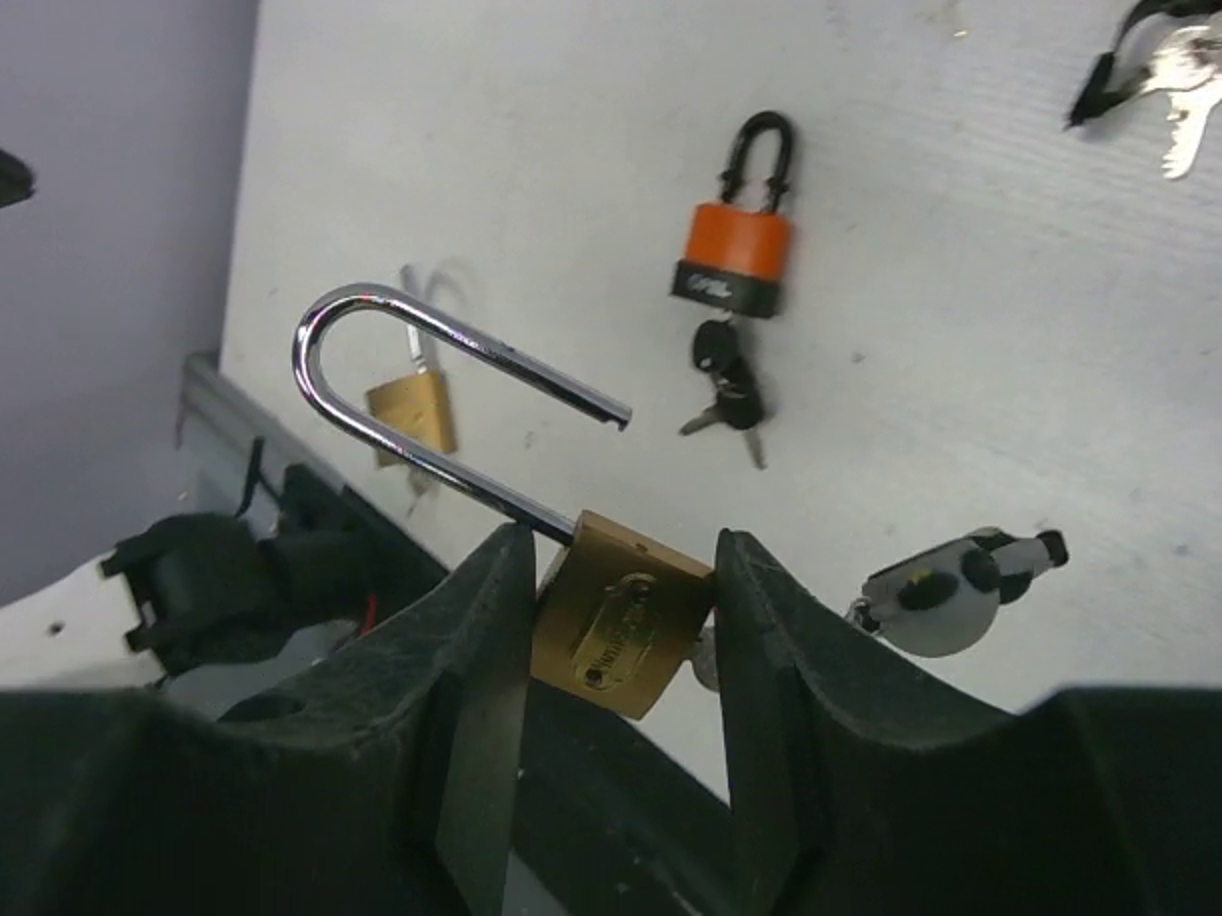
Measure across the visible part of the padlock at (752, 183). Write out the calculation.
Physical size ≈ 8.5 cm
Endpoints: (721, 309), (770, 112)
Apparent size = √((770 − 721)² + (309 − 112)²) = 203 px
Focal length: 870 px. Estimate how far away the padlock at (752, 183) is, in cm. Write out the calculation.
Depth = focal length × physical size / apparent size = 870 × 8.5 / 203 = 36.4 cm
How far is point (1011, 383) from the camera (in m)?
0.313
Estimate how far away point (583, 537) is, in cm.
13.6
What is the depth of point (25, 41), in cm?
56.8
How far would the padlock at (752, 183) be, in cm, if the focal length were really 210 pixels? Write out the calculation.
Depth = focal length × physical size / apparent size = 210 × 8.5 / 203 = 8.8 cm
